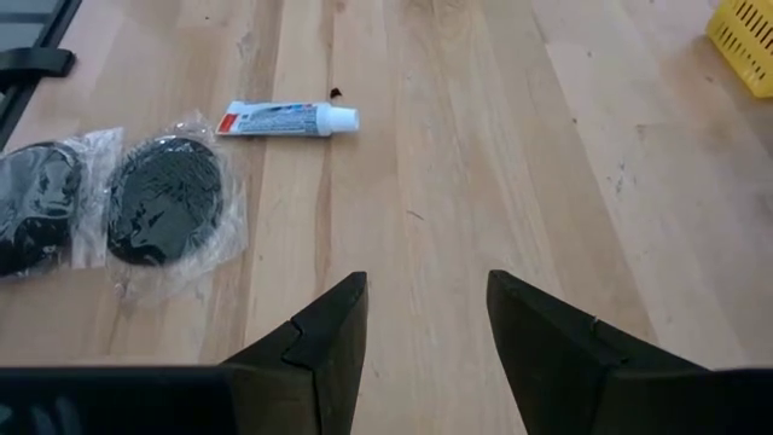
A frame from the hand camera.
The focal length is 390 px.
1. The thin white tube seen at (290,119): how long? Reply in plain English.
Looks like 4.1 in.
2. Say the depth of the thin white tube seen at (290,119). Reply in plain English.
10.8 in or so.
